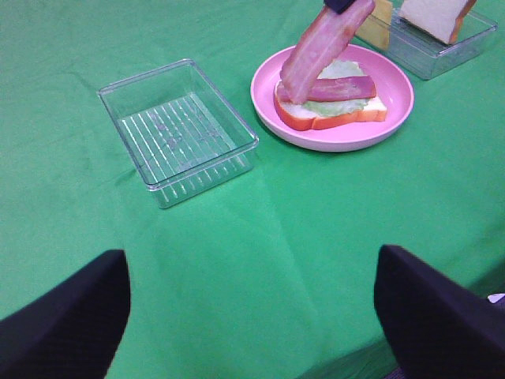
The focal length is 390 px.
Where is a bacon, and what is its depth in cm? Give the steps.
Position in the image: (330, 31)
Endpoints: (306, 31), (338, 55)
Size in pixels = √((338 - 306)² + (55 - 31)²) = 40 px
True size ≈ 4.7 cm
Depth = focal length × true size / size in pixels = 390 × 4.7 / 40 = 45.8 cm
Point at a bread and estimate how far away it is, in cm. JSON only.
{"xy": [439, 17], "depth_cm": 61.3}
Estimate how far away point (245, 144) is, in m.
0.428
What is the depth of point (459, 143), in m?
0.486
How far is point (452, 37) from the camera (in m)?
0.609
